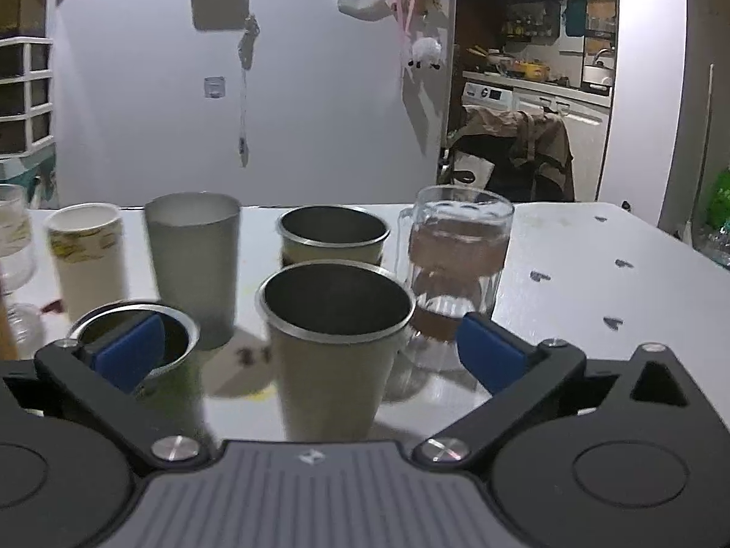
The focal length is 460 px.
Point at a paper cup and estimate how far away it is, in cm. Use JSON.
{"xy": [89, 259], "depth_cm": 31.7}
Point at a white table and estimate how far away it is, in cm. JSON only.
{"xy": [618, 314], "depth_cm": 39.8}
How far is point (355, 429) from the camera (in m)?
0.247
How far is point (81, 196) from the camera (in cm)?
122.8
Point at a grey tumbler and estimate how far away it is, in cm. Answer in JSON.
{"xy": [193, 259], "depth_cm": 31.8}
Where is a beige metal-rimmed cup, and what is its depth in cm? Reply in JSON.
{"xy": [333, 345], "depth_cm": 20.9}
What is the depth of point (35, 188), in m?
1.044
